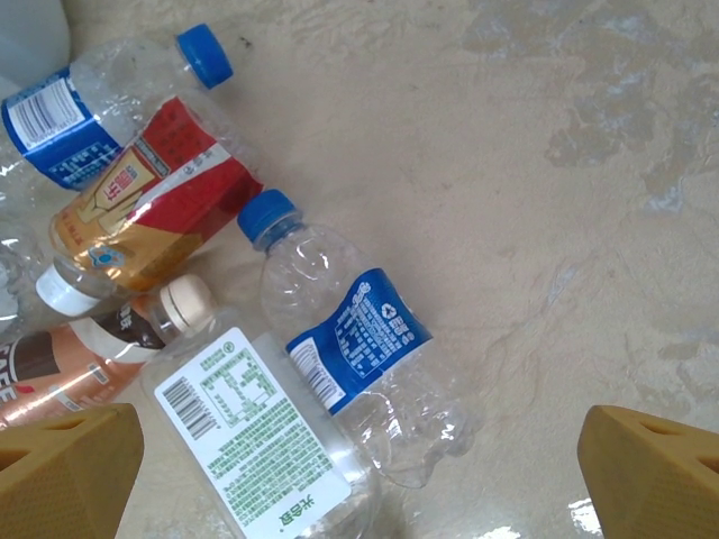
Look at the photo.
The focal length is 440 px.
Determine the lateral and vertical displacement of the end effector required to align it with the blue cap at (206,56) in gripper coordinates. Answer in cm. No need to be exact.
left 8 cm and up 7 cm

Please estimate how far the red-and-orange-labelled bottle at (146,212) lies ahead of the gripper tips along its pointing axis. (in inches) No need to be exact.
~5 in

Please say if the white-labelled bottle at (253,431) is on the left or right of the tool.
left

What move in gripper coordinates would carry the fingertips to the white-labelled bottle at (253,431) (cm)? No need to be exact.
left 5 cm, down 9 cm and forward 8 cm

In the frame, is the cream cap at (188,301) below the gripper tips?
no

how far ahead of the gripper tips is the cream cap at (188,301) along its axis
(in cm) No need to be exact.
~12 cm

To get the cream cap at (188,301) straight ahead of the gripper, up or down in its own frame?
down

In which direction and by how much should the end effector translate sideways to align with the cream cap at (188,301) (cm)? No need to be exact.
left 9 cm

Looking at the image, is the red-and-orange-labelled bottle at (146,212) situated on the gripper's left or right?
left

